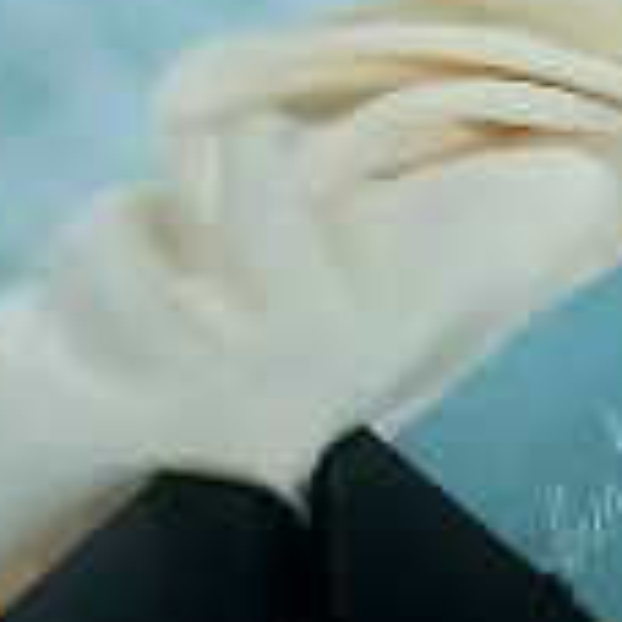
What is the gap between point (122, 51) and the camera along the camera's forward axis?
2.289 feet

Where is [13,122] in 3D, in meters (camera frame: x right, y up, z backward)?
(-0.149, 0.095, -0.655)

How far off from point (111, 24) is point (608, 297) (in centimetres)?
33.4

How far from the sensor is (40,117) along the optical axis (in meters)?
0.663

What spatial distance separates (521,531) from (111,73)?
1.059 feet

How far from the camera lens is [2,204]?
2.089 feet

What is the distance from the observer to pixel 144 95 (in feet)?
2.279

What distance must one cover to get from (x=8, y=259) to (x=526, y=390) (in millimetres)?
292

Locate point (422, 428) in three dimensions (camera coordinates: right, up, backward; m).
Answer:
(0.059, -0.062, -0.692)

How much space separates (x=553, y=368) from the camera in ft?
2.445

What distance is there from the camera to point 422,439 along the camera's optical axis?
0.689 meters

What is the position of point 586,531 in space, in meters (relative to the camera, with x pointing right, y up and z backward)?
(0.147, -0.118, -0.705)

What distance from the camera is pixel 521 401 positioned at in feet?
2.378

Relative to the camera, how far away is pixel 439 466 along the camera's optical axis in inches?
27.00

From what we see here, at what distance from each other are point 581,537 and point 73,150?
0.334m

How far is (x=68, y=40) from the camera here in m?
0.684
